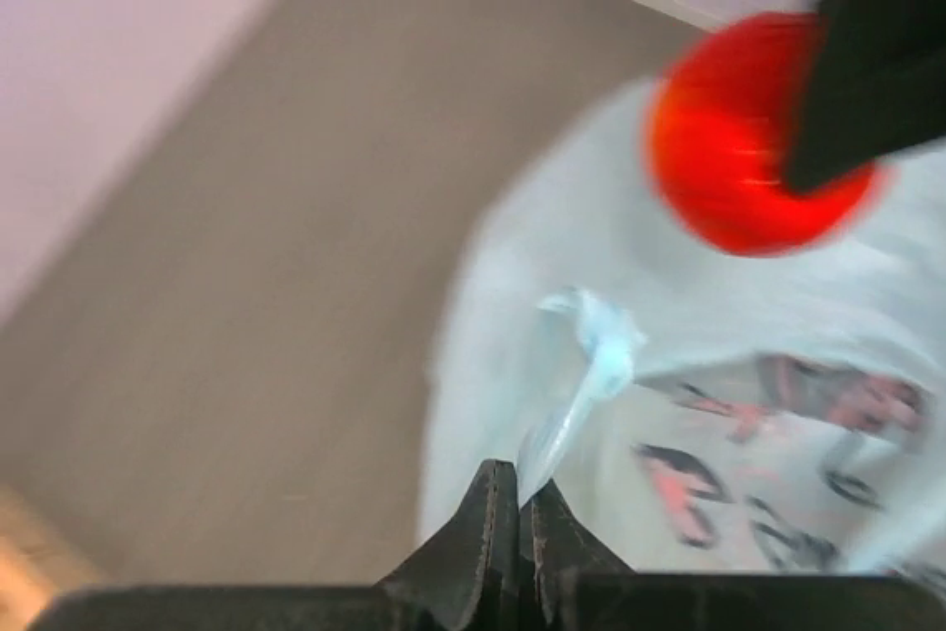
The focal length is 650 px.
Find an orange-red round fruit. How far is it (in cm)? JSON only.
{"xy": [723, 115], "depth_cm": 18.4}
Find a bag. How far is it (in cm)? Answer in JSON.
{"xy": [837, 406], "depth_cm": 31.5}
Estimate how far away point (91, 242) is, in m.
0.46
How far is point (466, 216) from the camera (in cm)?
43.6
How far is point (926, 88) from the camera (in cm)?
14.7
